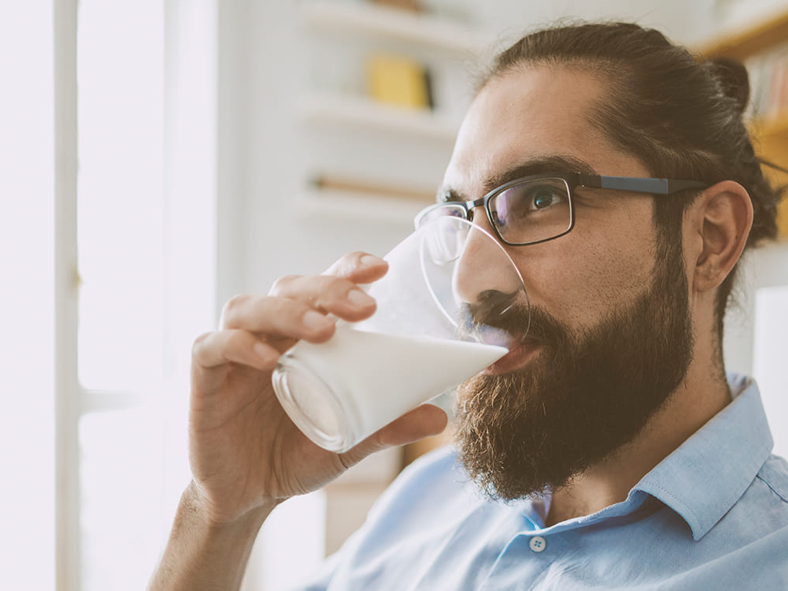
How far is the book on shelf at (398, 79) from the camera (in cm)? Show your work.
Edge pixels: (366, 82), (429, 82)
Actual size ~ 24.5 cm
Size in the image = 429 - 366 = 63 px
Focal length ~ 720 px
Depth = focal length * actual size / size in the image = 720 * 24.5 / 63 = 280.0 cm
